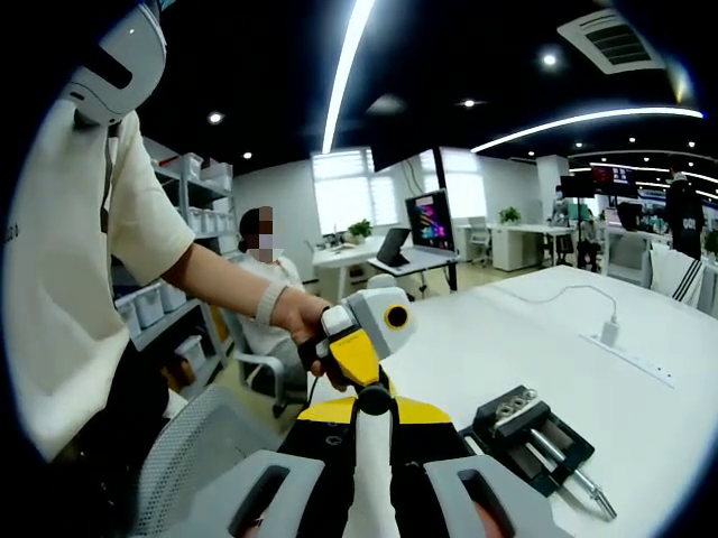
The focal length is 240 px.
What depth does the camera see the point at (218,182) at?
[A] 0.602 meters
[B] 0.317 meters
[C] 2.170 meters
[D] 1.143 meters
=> C
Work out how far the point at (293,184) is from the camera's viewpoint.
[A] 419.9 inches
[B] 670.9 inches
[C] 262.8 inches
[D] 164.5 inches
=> D
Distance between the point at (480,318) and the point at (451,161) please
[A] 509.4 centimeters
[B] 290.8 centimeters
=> A
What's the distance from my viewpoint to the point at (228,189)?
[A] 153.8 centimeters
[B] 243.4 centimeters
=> B
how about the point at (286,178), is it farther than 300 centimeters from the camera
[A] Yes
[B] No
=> A
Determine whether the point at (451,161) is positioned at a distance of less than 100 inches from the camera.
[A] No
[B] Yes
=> A
